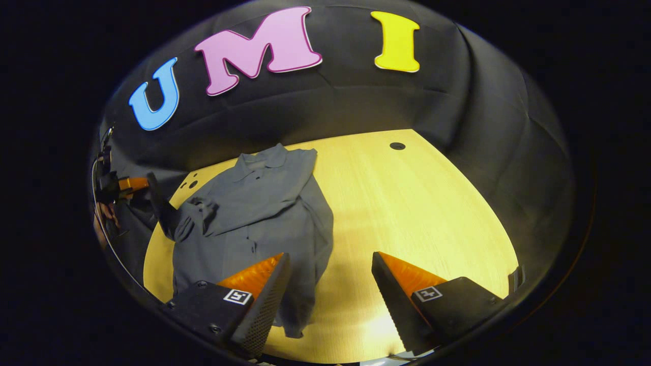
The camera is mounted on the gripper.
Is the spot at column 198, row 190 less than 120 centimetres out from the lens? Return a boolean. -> true
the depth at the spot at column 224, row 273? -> 24.0 centimetres
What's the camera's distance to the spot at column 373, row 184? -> 38.7 centimetres
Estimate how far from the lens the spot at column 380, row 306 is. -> 17.5 centimetres
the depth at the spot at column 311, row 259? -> 24.1 centimetres
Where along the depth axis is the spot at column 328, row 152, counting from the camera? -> 54.0 centimetres
